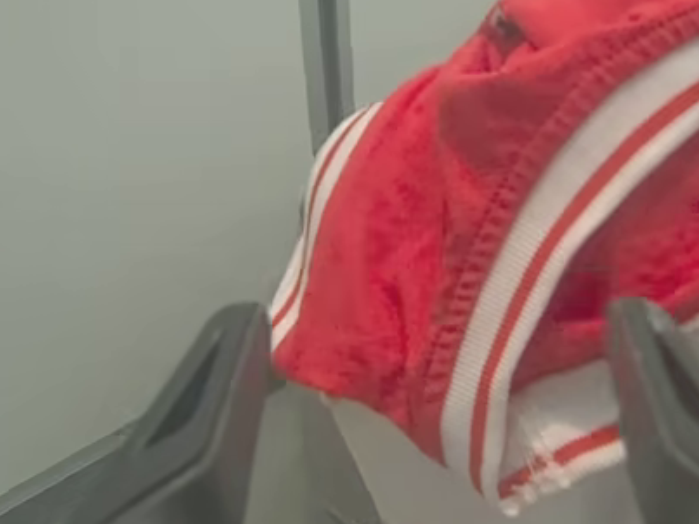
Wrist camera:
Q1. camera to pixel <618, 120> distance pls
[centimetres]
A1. 14.9 centimeters

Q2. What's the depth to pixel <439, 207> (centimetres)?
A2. 17.5 centimeters

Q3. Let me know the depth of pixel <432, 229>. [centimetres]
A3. 17.7 centimeters

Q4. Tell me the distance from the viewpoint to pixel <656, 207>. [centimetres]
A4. 15.5 centimeters

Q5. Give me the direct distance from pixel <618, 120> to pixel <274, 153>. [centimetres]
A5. 77.1 centimeters

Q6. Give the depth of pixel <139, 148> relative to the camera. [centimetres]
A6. 79.3 centimeters

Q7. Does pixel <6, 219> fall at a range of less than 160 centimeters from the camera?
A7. Yes

